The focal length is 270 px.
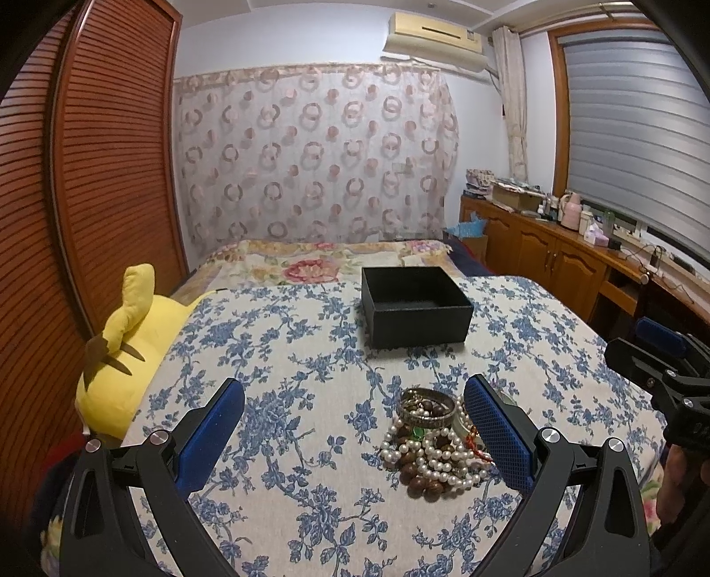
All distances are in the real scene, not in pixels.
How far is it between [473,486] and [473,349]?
0.193 m

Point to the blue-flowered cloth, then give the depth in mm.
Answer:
[284, 355], 323 mm

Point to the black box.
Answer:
(415, 306)

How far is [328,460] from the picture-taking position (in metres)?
0.204

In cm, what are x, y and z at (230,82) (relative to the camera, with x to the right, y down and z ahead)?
(-95.9, -169.9, 143.4)

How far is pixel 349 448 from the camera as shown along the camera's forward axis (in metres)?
0.216

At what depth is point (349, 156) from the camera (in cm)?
192.5

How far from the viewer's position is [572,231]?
130.6 cm

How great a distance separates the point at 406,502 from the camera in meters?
0.168

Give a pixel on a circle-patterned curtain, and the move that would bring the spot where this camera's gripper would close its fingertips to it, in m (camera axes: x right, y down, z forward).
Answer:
(310,150), offset (-0.338, -1.203, 1.720)

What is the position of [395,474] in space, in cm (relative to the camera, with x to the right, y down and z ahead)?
(3.4, 14.2, 19.2)

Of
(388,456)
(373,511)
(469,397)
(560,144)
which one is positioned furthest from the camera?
(560,144)

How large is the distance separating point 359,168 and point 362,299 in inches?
73.97

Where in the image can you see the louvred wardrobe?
(111, 146)

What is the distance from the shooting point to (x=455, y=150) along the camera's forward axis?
77.56 inches

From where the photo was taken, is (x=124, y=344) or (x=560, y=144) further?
(x=560, y=144)

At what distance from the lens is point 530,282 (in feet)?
1.689

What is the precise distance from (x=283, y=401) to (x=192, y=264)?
7.633 ft

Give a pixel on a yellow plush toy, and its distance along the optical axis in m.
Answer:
(134, 355), 0.426 m

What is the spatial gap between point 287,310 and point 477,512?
1.191ft

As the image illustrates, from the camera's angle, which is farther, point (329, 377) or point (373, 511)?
point (329, 377)

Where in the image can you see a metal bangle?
(425, 411)

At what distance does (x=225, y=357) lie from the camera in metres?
0.315
